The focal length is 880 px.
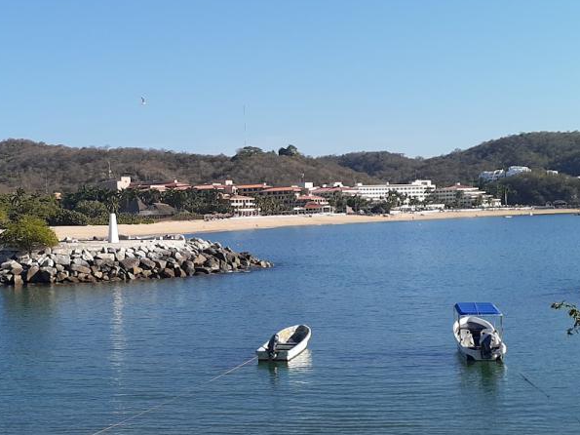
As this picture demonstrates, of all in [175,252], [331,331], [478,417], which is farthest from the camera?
[175,252]

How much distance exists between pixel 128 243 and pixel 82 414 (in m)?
37.5

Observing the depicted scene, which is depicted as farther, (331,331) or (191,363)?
(331,331)

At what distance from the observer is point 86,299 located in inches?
1599

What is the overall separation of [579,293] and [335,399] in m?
25.1

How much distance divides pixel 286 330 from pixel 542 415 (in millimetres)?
9653

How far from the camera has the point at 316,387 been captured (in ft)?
67.4

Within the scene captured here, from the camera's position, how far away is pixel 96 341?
27.9m

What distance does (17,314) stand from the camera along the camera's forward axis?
1405 inches

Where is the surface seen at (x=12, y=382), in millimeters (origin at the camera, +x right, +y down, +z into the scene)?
(-6964, 4153, 21358)

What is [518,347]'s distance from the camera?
26.3 m

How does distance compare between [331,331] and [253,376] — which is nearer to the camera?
[253,376]

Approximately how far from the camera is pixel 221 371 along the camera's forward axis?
22.8 m

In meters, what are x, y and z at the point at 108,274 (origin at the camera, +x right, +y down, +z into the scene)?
(-10.44, 3.29, 49.85)

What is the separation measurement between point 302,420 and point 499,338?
348 inches

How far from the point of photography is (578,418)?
56.8ft

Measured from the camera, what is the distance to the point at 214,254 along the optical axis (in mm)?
57914

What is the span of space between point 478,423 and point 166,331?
1530 centimetres

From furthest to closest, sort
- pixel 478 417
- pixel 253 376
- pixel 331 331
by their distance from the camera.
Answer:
pixel 331 331
pixel 253 376
pixel 478 417

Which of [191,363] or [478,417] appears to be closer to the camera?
[478,417]

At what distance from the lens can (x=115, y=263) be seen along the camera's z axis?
50753 mm

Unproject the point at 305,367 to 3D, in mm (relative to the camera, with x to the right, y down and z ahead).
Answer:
(392, 3952, 23233)

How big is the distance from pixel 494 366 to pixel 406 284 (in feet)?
78.8
